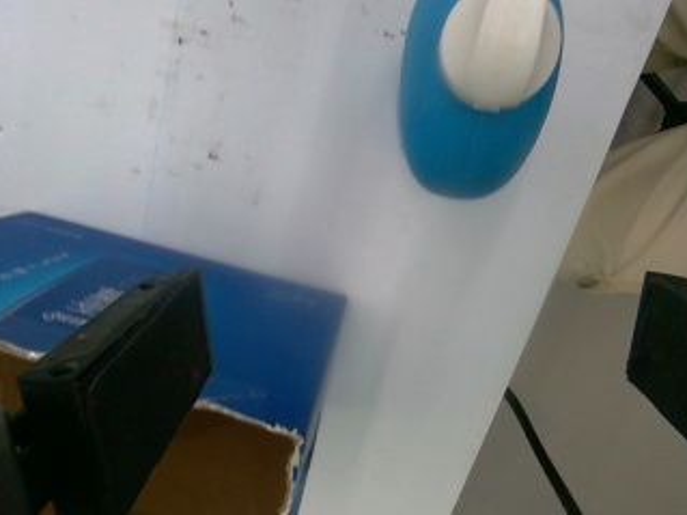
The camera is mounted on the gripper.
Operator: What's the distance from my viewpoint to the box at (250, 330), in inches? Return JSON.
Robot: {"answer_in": 10.3}
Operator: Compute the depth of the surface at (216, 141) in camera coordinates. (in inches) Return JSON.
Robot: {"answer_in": 12.9}
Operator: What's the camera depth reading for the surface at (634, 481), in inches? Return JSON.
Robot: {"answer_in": 41.0}
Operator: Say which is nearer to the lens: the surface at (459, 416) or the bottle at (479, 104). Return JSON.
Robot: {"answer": "bottle at (479, 104)"}
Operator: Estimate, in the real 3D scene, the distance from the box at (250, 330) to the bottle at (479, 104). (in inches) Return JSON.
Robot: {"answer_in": 7.0}
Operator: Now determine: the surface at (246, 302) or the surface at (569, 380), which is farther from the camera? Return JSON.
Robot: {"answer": "surface at (569, 380)"}
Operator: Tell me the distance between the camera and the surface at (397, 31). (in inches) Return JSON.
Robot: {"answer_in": 11.7}
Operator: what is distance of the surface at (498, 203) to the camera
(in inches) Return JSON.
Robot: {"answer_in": 12.4}
